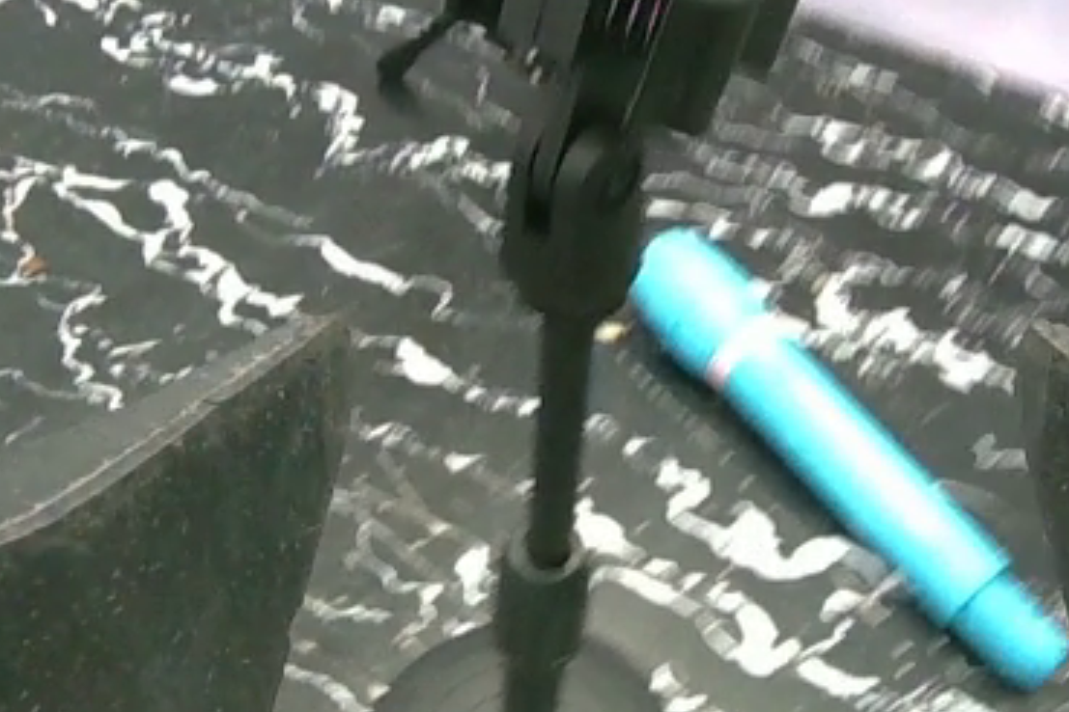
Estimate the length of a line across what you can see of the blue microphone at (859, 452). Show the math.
True span ~ 3.7 cm
Opposite edges: (817, 494), (883, 429)
Apparent span = sqrt((883 - 817)**2 + (494 - 429)**2) = 93 px
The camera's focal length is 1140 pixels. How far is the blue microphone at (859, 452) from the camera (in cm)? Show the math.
Distance from the camera = focal length * true span / apparent span = 1140 * 3.7 / 93 = 45.4 cm
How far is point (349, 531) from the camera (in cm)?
42.4
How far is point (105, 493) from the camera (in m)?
0.089
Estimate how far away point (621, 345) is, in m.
0.514
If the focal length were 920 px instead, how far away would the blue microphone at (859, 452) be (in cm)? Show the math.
Distance from the camera = focal length * true span / apparent span = 920 * 3.7 / 93 = 36.6 cm
